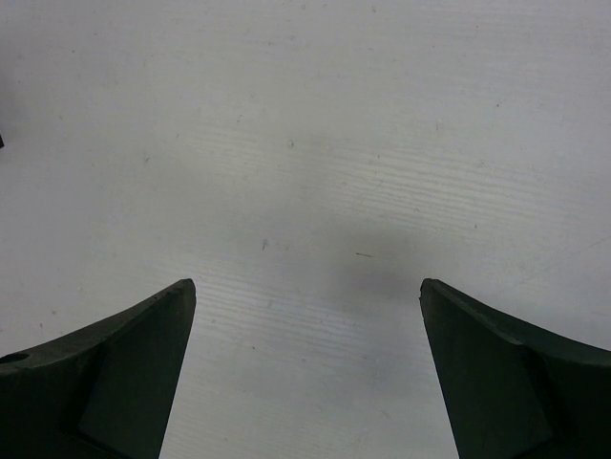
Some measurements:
Give me the range from the camera to the surface at (373, 39). 218 mm.
How far is the surface at (313, 19) from me, looking through this camera? 225 mm.
Which of the surface at (595, 117) and the surface at (132, 222) is at the greater distance from the camera? The surface at (132, 222).
Looking at this photo, what's the depth of the surface at (313, 241)? 230 mm.
What is the true 3D distance from the surface at (373, 39) to the surface at (313, 241)? 124 mm.
How far away from the viewer does the surface at (221, 291) sit? 243 mm.
